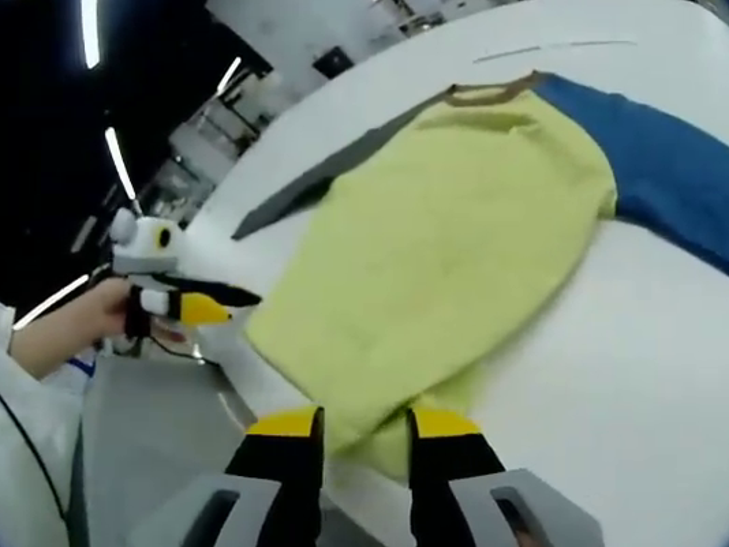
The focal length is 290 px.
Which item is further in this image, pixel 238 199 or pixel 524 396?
pixel 238 199

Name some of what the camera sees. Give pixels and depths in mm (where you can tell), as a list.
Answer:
- blue sleeve (696, 213)
- yellow garment (451, 255): 182 mm

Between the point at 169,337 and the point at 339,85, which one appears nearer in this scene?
the point at 169,337

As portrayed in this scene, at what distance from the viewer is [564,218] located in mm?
135

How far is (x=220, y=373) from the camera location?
1.048 feet

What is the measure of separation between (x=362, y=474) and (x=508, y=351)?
4.16 inches

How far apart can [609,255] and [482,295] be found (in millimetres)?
78

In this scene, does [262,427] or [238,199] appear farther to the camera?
[238,199]

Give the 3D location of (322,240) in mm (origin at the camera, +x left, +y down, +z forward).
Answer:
(43, -34, 300)

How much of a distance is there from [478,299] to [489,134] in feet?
0.570

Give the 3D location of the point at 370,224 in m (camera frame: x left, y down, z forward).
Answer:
(-0.006, -0.045, 0.262)

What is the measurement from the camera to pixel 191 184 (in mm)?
4862

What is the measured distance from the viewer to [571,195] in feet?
0.457

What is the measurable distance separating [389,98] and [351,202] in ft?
1.006

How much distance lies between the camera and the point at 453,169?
23.2 cm

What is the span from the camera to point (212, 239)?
2.416 feet

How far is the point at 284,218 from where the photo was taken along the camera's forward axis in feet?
1.400

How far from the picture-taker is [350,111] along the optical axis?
0.582m
